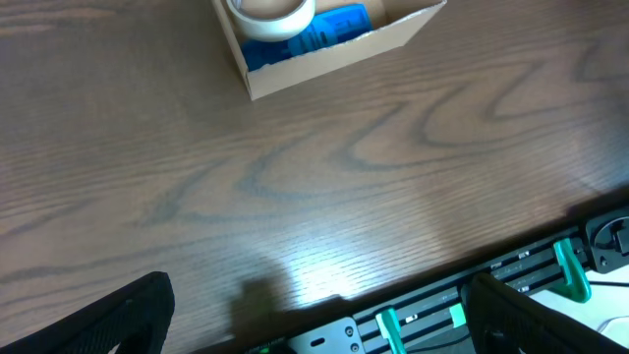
If I wanted my jaws lined up with the box located at column 394, row 24, how far would I slide sideways?
=> 7.0 centimetres right
If I wanted my jaws lined up with the tape roll located at column 262, row 29, how far would I slide sideways?
=> 5.2 centimetres left
Tool tip moves 20 centimetres along its heading. Still short of the tape roll located at column 262, row 29 afterwards? Answer yes or no.
=> Yes
Along the line the hand is pointing, how far ahead of the fingertips does the box located at column 394, row 24 lie?
=> 24.4 centimetres
